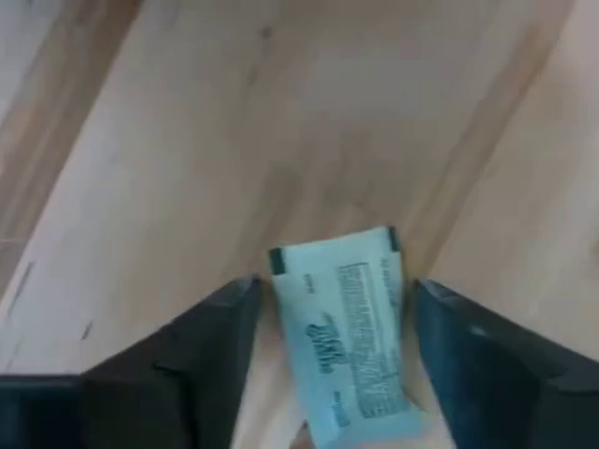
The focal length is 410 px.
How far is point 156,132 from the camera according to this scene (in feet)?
0.279

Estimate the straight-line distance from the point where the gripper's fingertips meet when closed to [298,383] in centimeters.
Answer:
2.6

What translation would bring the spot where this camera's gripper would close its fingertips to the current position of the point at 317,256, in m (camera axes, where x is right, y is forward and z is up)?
(-0.007, -0.021, 0.013)

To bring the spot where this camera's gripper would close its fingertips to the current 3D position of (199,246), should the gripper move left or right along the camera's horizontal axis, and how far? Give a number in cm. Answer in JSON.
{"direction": "left", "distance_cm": 3.3}

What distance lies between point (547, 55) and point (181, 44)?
0.248ft

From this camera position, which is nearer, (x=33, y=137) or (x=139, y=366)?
(x=139, y=366)

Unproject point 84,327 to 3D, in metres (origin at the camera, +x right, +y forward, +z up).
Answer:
(-0.048, 0.091, -0.023)

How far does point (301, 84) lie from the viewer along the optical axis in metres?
0.084

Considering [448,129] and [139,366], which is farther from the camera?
[448,129]

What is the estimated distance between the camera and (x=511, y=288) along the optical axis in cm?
8.7

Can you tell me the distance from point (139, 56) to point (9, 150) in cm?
3.4

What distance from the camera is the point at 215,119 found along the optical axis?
3.34 inches

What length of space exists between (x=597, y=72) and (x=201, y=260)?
93 millimetres

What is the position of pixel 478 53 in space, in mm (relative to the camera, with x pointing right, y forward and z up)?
(37, 83, 35)

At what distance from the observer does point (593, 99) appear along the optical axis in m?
0.084

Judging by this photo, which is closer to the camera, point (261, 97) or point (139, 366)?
point (139, 366)

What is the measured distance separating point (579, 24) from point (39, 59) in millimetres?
112

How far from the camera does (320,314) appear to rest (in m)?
0.089

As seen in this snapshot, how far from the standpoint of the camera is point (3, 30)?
82 mm

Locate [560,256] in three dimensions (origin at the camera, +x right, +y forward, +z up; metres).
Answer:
(0.056, 0.086, -0.007)

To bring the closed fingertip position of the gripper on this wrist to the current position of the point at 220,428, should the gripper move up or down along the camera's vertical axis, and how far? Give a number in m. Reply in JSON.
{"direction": "down", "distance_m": 0.019}

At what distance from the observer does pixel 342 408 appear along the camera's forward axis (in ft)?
0.303

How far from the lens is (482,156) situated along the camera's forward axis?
85 millimetres

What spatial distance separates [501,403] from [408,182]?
44 mm
